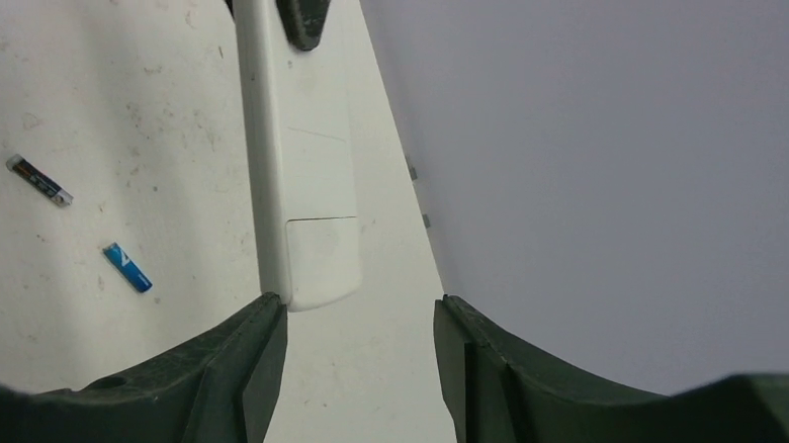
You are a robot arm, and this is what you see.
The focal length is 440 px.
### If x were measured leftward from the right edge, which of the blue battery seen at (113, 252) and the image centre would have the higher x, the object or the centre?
the object

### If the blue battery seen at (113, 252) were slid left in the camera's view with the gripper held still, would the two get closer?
no

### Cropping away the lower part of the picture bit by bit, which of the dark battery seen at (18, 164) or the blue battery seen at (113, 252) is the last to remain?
the dark battery

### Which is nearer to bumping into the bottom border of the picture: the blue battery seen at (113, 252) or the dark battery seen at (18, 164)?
the blue battery

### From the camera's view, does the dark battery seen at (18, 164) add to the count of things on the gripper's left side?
yes

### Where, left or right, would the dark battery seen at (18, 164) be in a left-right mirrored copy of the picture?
right

